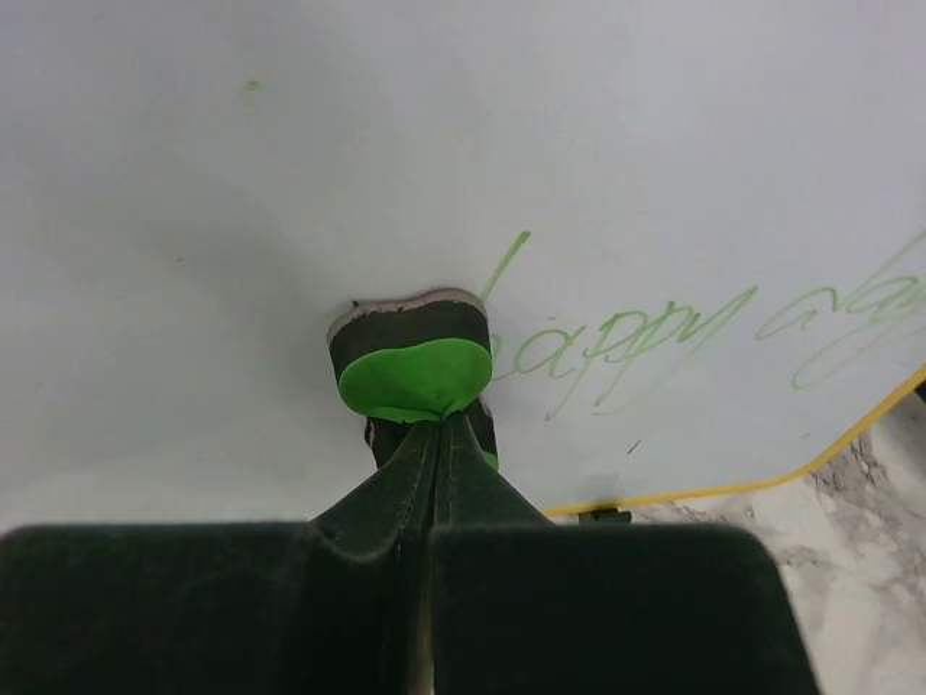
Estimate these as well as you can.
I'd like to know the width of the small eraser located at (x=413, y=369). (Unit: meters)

0.036 m

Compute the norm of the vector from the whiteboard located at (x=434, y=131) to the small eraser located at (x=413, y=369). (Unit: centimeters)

5.2 cm

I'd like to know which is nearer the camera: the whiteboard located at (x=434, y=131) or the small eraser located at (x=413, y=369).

The whiteboard

